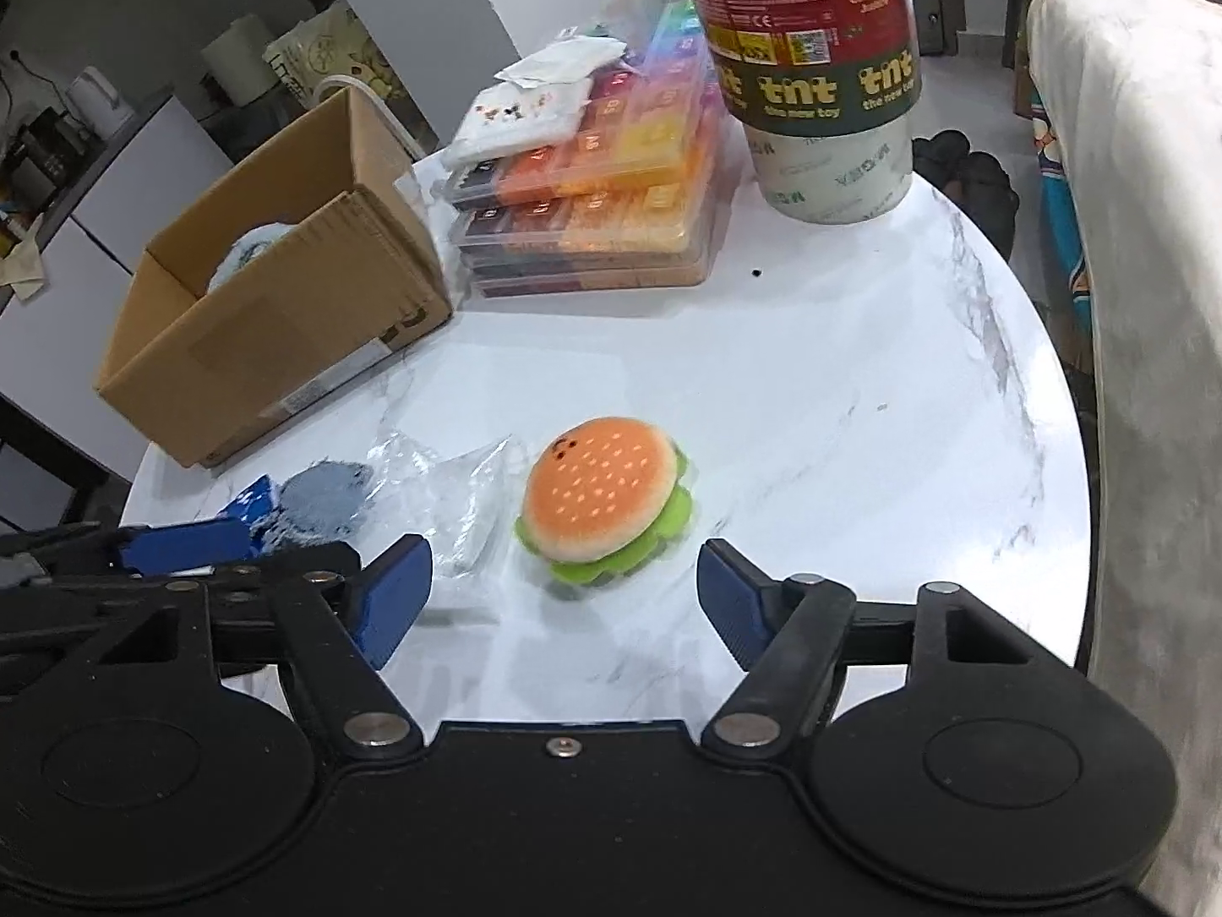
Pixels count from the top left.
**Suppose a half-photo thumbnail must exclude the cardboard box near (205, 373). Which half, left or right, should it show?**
right

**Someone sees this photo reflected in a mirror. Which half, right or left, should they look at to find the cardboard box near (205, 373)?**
right

